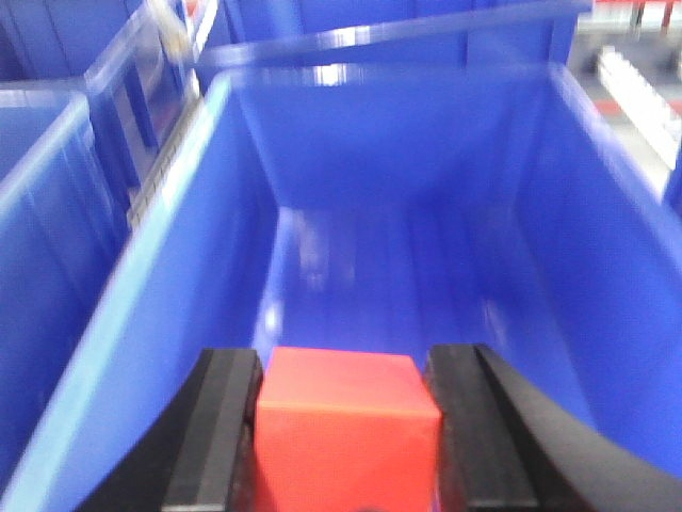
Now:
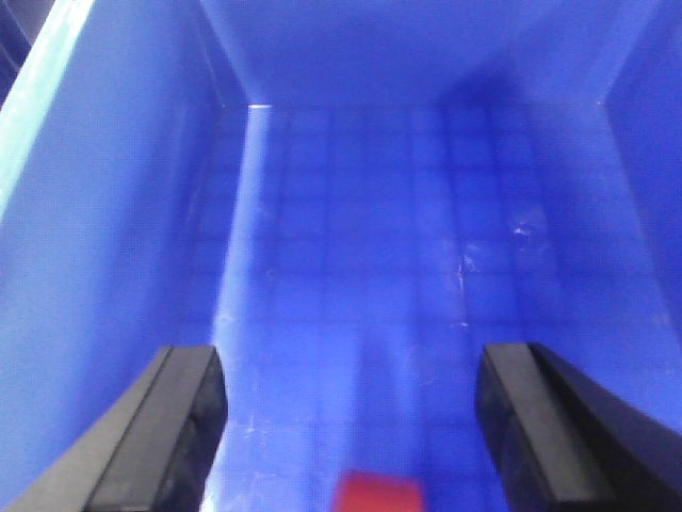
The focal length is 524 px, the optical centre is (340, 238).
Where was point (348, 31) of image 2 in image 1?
[344, 162]
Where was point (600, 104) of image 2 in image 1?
[512, 208]
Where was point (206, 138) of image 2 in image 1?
[250, 228]
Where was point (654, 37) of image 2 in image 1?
[532, 163]
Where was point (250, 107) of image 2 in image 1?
[280, 209]
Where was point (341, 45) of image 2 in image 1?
[340, 171]
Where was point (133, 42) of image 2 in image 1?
[221, 160]
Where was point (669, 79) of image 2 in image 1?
[540, 185]
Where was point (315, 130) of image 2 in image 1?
[323, 226]
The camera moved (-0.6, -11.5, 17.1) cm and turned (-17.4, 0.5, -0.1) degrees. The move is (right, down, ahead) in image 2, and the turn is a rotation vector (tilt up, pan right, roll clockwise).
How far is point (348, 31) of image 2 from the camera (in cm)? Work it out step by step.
Same point in image 1: (344, 162)
Lens distortion: small
With the camera's turn undone = (344, 162) rotated by (17.4, -0.5, 0.1) degrees = (340, -14)
Disparity in y = -14 - 31 = -45 px
Pixels from centre = -14 - 238 = -252 px
Depth = (focal length · move down - pixels from centre · move ahead) / disparity = (524 · (-11.5) - (-252) · 17.1) / (-45) = (-6026 - (-4309.2)) / (-45) = -1716.8 / (-45) = 38.2 cm
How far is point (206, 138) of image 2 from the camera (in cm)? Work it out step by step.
Same point in image 1: (250, 228)
Lens distortion: small
With the camera's turn undone = (250, 228) rotated by (17.4, -0.5, 0.1) degrees = (240, 62)
Disparity in y = 62 - 138 = -76 px
Pixels from centre = 62 - 238 = -176 px
Depth = (focal length · move down - pixels from centre · move ahead) / disparity = (524 · (-11.5) - (-176) · 17.1) / (-76) = (-6026 - (-3009.6)) / (-76) = -3016.4 / (-76) = 39.7 cm
